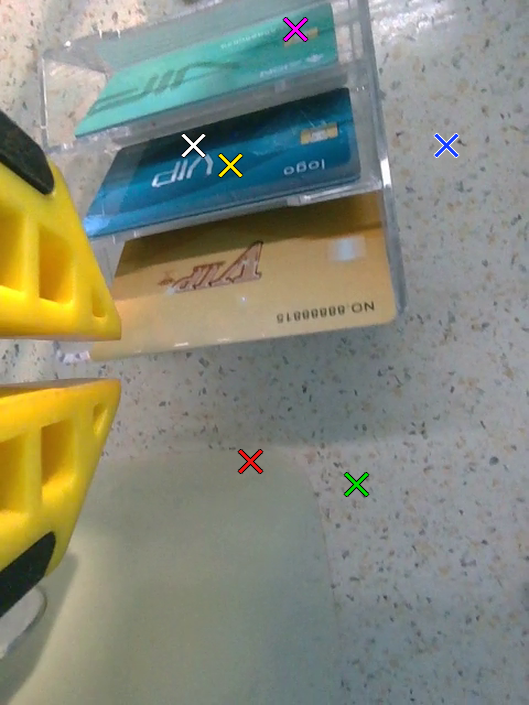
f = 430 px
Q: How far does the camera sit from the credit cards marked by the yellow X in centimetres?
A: Its depth is about 12.9 cm.
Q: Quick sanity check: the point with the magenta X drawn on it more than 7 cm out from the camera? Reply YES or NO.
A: YES
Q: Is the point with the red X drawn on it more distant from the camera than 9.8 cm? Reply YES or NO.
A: YES
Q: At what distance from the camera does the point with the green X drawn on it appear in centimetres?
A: Its depth is about 17.8 cm.
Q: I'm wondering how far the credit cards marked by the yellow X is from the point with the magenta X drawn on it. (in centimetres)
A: approx 5.5 cm
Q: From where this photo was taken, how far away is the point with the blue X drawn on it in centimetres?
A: Depth: 15.4 cm.
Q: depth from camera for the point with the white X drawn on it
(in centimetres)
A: I'd say 14.3 cm.
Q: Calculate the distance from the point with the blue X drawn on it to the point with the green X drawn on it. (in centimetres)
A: Somewhere around 13.4 cm.
